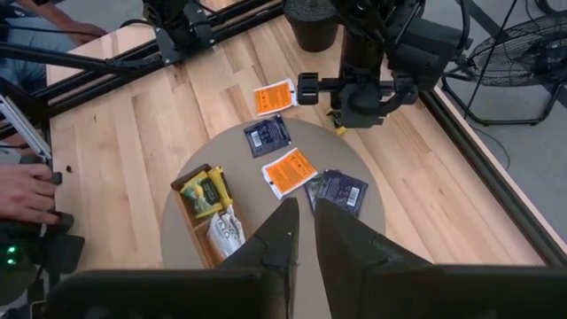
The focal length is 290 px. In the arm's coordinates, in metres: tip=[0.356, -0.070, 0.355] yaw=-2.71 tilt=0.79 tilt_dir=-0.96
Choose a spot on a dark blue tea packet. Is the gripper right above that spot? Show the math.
Dark blue tea packet: at (268, 137)
Spot straight below the gripper: (329, 269)
Offset right in the image ~ -0.098 m
Offset up in the image ~ 0.229 m
Image right, in the arm's axes = (cos(yaw), sin(yaw)) = (cos(-2.71), sin(-2.71)) = (-0.908, -0.418)
Image up, in the arm's axes = (-sin(yaw), cos(yaw)) = (0.418, -0.908)
Move = offset right * image right + offset up * image up = -0.098 * (-0.908, -0.418) + 0.229 * (0.418, -0.908) = (0.185, -0.167) m
New position = tip + move = (0.356, -0.070) + (0.185, -0.167) = (0.541, -0.237) m
Distance to move = sqrt(0.185**2 + (-0.167)**2) = 0.249 m
Lined up (within 0.02 m)? 0.249 >= 0.02, so no
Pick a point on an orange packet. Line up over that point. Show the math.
Orange packet: at (290, 171)
Spot straight below the gripper: (329, 269)
Offset right in the image ~ -0.059 m
Offset up in the image ~ 0.161 m
Image right, in the arm's axes = (cos(yaw), sin(yaw)) = (cos(-2.71), sin(-2.71)) = (-0.908, -0.418)
Image up, in the arm's axes = (-sin(yaw), cos(yaw)) = (0.418, -0.908)
Move = offset right * image right + offset up * image up = -0.059 * (-0.908, -0.418) + 0.161 * (0.418, -0.908) = (0.121, -0.122) m
New position = tip + move = (0.356, -0.070) + (0.121, -0.122) = (0.477, -0.192) m
Distance to move = sqrt(0.121**2 + (-0.122)**2) = 0.172 m
Lined up before the move (within 0.02 m)? 0.172 >= 0.02, so no
